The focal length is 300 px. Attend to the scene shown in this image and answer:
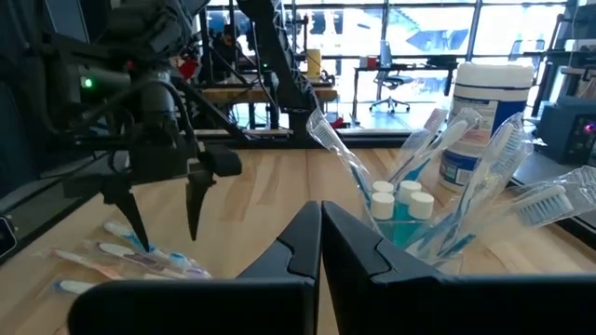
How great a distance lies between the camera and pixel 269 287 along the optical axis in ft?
0.114

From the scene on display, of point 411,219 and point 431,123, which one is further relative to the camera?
point 431,123

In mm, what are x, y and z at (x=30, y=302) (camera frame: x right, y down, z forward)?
(-272, 142, 305)

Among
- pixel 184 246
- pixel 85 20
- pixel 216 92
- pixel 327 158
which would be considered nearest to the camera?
pixel 184 246

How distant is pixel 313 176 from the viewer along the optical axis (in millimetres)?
597

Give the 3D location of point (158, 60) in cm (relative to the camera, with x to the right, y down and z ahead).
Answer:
(-14.5, -10.8, 31.5)

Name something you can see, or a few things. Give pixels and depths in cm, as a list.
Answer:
- toothbrushing station [409, 219]: 30.1 cm
- blue label [489, 102]: 44.8 cm

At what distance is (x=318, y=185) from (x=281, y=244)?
48.8 cm

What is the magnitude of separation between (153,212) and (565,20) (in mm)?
4445

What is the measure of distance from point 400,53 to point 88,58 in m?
4.595

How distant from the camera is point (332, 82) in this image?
1.911 m

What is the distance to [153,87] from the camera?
0.289 metres

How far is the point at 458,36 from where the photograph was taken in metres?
4.052

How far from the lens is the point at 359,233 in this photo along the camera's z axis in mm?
78

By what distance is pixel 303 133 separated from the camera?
0.743 metres

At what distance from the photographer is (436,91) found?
4120 mm

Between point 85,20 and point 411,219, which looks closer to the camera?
point 411,219

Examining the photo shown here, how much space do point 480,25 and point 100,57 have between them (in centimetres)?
466.2
